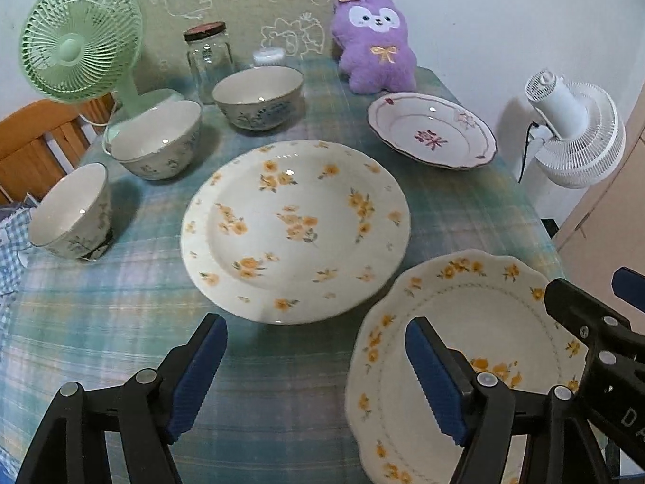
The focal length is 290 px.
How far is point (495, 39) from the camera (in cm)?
45.1
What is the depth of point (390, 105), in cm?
37.0
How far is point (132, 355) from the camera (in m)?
0.213
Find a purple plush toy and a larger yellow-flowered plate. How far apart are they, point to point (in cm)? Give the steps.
Purple plush toy: pixel (378, 60), depth ≈ 39.7 cm
Larger yellow-flowered plate: pixel (296, 231), depth ≈ 27.4 cm
Difference across the image ≈ 30.5 cm
Depth difference = 39.7 − 27.4 = 12.3 cm
Total distance = √(difference across the image² + depth difference²) = √(30.5² + 12.3²) = 32.9 cm
